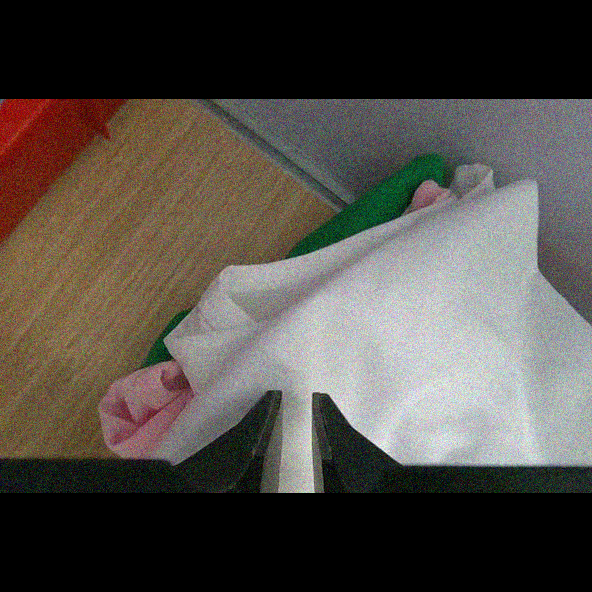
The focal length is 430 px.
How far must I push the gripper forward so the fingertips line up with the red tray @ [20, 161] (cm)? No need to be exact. 11 cm forward.
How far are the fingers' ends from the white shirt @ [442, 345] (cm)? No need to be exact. My estimate: 8 cm.
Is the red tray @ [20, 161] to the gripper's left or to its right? Hmm, left.
